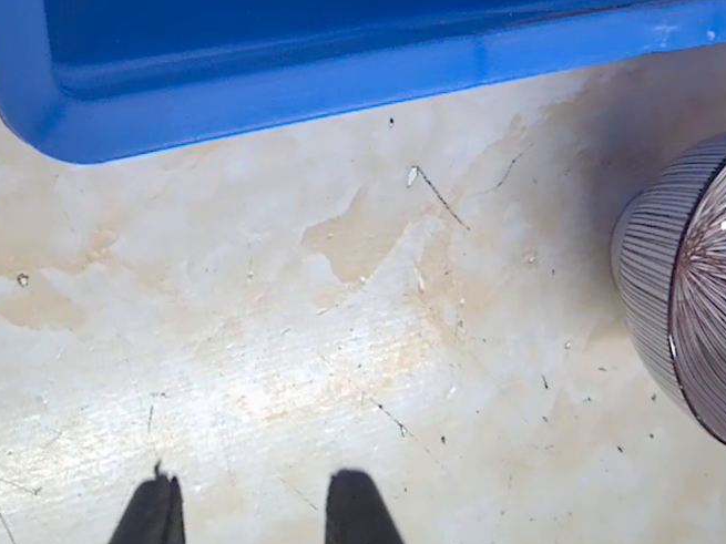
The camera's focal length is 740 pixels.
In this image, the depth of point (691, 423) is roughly 0.382 m.
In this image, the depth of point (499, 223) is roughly 0.310 m.
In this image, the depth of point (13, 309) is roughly 0.231 m.
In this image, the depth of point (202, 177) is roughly 0.249 m.
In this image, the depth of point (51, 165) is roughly 0.225 m.
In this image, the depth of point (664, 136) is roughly 0.340 m.
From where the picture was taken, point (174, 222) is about 0.248 m away.
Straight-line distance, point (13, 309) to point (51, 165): 0.044 m.
